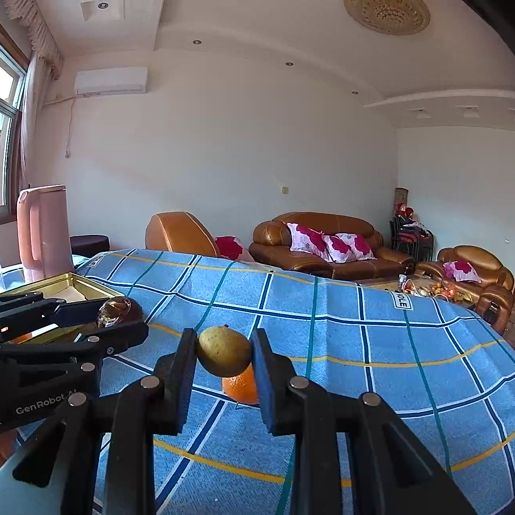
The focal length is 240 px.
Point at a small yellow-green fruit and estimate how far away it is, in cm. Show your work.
Pixel: (224, 351)
Edge pixels: (224, 325), (224, 377)
Apparent span = 377 − 325 = 52 px
Real span ≈ 2.4 cm
Distance from the camera = focal length × real span ÷ apparent span = 240 × 2.4 ÷ 52 = 11.1 cm
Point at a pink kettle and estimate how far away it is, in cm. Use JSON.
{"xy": [41, 208], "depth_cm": 40.0}
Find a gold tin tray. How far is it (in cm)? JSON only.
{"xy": [50, 287], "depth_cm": 37.4}
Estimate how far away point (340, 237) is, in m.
2.612
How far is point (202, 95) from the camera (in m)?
2.178
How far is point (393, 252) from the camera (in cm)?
274.0
